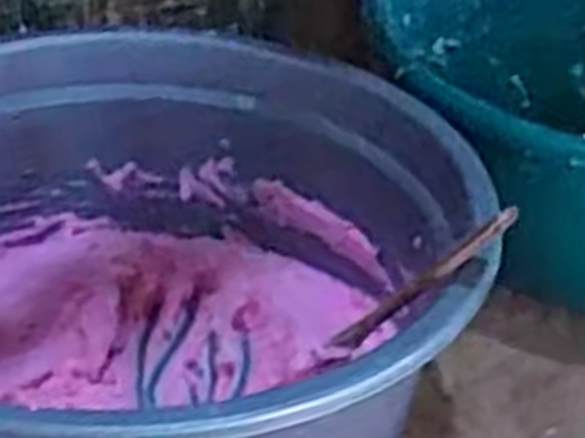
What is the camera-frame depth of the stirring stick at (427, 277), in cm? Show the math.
Edge pixels: (333, 348), (518, 210)
True size across the view ≈ 12.0 cm
Size in pixels = √((518 - 333)² + (348 - 210)²) = 231 px
Focal length ≈ 1240 px
Distance = focal length × true size / size in pixels = 1240 × 12.0 / 231 = 64.4 cm
